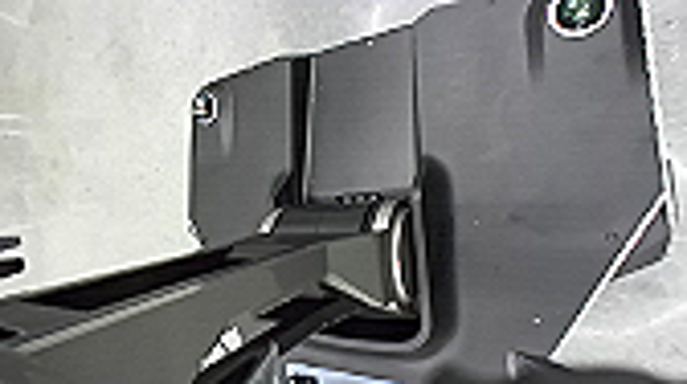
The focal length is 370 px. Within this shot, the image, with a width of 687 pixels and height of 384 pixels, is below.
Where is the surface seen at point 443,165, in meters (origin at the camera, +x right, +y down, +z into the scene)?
(0.116, -0.031, 0.423)

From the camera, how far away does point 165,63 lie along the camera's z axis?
107.2 cm

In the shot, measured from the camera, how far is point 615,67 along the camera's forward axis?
35.9 centimetres

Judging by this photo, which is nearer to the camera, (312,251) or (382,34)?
(312,251)

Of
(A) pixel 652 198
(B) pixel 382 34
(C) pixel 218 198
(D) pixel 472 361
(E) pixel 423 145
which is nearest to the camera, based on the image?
(A) pixel 652 198

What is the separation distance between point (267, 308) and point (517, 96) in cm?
33.9

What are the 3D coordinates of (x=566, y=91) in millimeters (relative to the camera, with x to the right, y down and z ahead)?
(230, -103, 378)

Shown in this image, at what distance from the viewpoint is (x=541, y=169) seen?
383 millimetres

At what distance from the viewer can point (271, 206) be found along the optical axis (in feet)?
1.79

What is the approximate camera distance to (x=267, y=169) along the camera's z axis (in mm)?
559

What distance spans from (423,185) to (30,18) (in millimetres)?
1748

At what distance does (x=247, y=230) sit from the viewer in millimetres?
568

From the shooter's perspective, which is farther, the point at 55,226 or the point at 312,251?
the point at 55,226

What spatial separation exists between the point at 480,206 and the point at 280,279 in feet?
0.82

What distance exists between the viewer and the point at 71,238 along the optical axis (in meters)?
1.37

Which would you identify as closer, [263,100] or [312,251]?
[312,251]

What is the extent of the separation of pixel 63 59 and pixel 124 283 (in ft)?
4.81

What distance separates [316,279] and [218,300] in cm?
8.9

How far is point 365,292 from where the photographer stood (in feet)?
1.10

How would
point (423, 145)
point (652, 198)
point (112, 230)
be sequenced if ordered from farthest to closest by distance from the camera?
point (112, 230)
point (423, 145)
point (652, 198)

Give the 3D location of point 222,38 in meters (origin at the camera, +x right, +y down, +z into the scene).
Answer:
(-0.314, -0.403, 0.966)

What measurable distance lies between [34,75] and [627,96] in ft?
6.06

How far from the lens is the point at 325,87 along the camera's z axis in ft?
1.88
